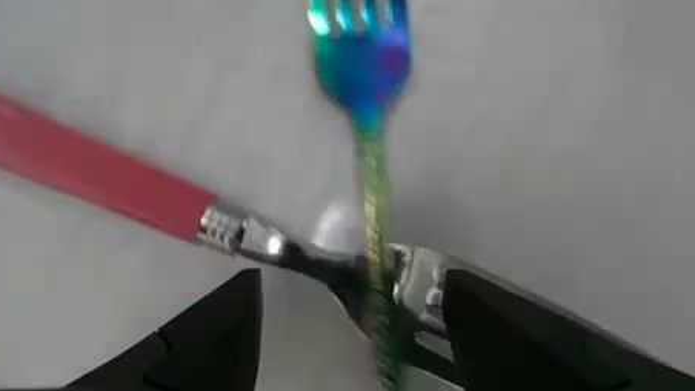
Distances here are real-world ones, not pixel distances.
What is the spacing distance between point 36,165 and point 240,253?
0.06 meters

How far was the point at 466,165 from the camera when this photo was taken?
0.16 metres

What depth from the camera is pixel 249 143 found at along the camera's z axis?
14.3 cm

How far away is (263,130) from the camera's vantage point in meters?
0.14

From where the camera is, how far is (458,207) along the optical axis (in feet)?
0.51

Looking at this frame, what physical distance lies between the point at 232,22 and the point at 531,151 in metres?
0.10

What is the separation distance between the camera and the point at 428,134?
159 millimetres

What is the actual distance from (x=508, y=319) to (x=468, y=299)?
0.01 m

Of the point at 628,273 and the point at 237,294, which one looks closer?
the point at 237,294

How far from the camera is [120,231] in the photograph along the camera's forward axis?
13.4 cm

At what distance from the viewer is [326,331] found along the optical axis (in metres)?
0.14

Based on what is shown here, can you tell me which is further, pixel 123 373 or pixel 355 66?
pixel 355 66

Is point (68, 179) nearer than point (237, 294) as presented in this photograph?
No

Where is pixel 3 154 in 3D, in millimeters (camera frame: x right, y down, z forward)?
(-90, -11, 123)

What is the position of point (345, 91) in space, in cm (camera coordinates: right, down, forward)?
(-0.1, -3.0, 14.6)

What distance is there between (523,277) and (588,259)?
2.3 cm

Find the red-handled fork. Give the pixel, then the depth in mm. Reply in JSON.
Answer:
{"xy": [65, 171], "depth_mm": 124}

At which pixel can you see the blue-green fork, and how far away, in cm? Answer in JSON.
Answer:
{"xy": [362, 93], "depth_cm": 14.7}

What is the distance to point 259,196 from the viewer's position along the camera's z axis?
139mm
